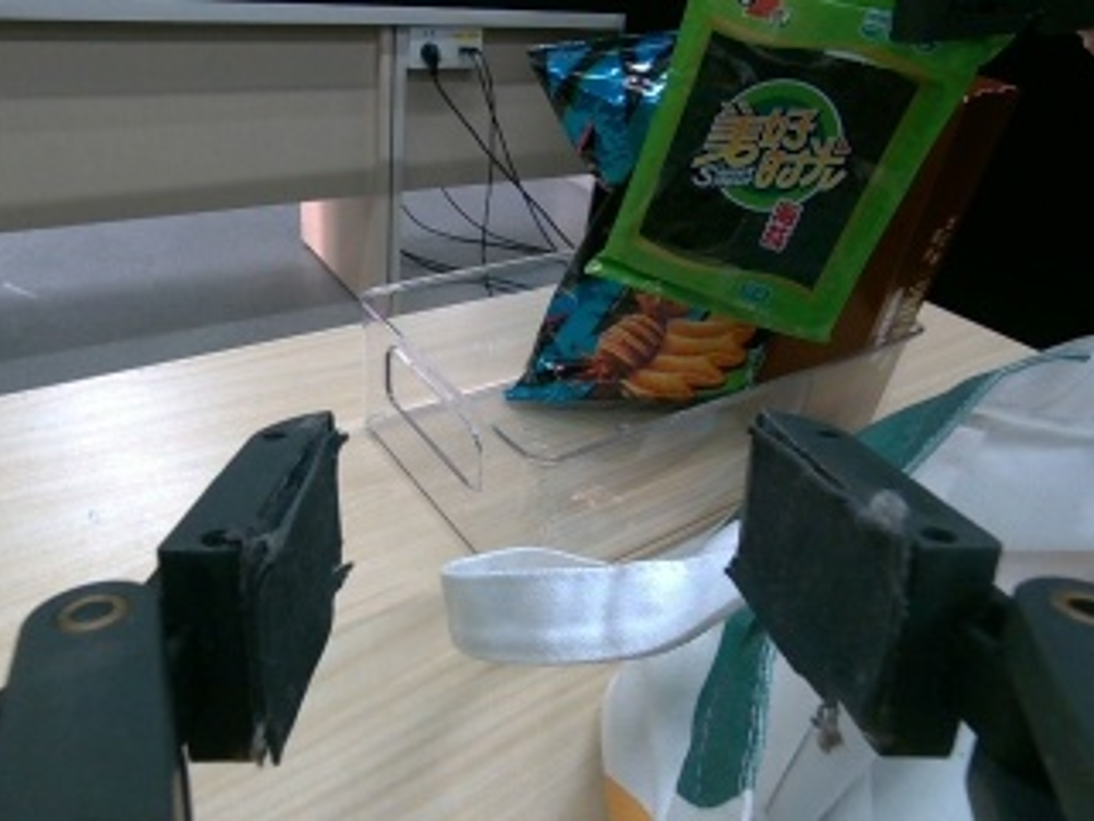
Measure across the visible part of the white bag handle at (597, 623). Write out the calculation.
Physical size ≈ 2.5 cm
Edge pixels: (589, 559), (602, 661)
Size in pixels = sqrt((602 - 589)^2 + (661 - 559)^2) = 103 px
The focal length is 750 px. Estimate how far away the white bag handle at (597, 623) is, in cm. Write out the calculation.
Depth = focal length * physical size / size in pixels = 750 * 2.5 / 103 = 18.2 cm
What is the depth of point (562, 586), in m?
0.191
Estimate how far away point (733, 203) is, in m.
0.318
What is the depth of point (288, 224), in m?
2.262
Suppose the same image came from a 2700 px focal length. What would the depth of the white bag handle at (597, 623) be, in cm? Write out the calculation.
Depth = focal length * physical size / size in pixels = 2700 * 2.5 / 103 = 65.5 cm
